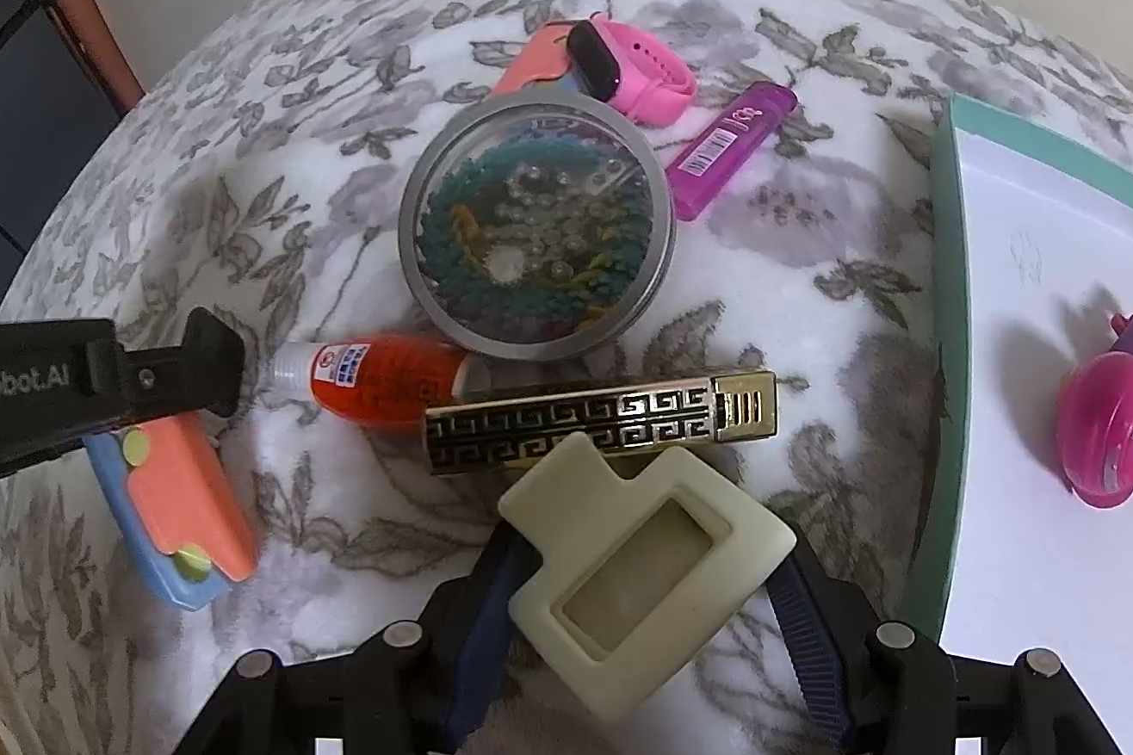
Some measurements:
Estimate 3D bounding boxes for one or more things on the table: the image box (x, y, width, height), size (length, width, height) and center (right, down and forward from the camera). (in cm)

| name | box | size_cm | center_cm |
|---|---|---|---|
| gold black lighter | [424, 369, 353, 105] | [7.8, 1.4, 3.2] | [1.0, 1.3, 12.1] |
| round clear container | [399, 86, 273, 275] | [6.7, 6.0, 5.2] | [-0.8, -3.3, 13.5] |

